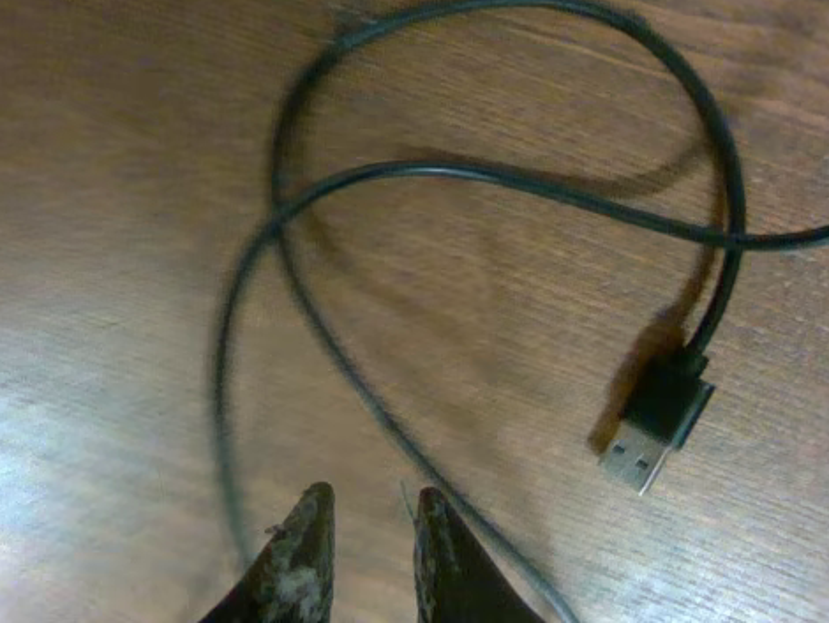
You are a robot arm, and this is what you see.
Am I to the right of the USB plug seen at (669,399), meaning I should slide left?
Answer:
No
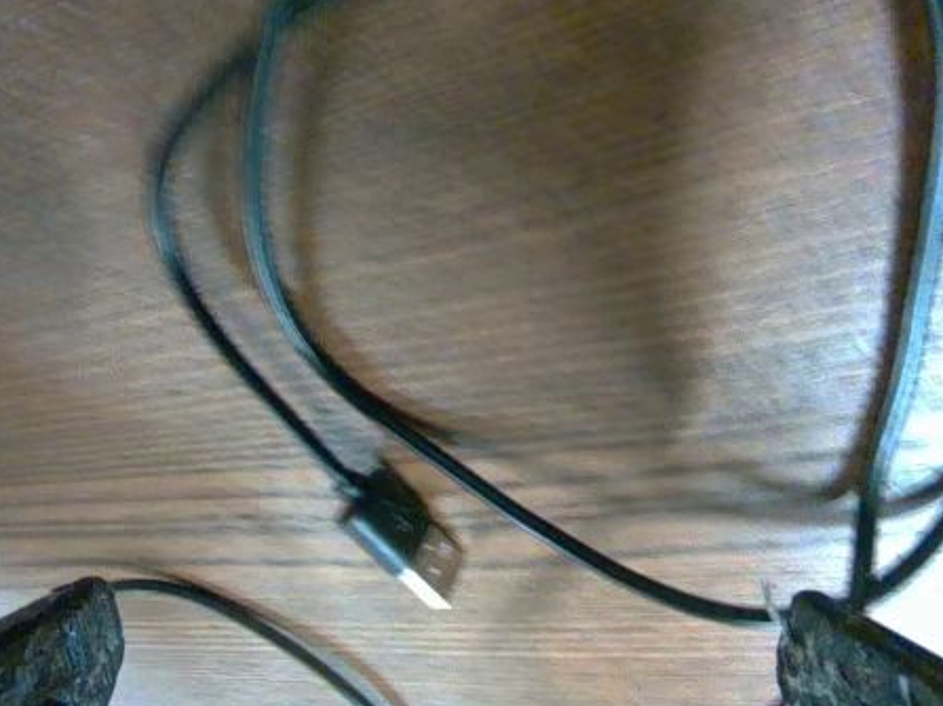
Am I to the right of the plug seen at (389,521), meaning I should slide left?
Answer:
Yes
